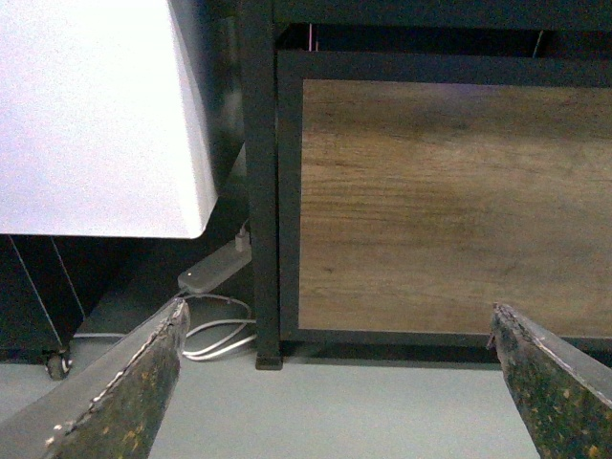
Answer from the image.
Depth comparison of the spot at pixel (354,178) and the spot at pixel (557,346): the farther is the spot at pixel (354,178).
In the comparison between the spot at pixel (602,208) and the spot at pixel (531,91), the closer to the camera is the spot at pixel (531,91).
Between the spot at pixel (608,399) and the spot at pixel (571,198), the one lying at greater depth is the spot at pixel (571,198).
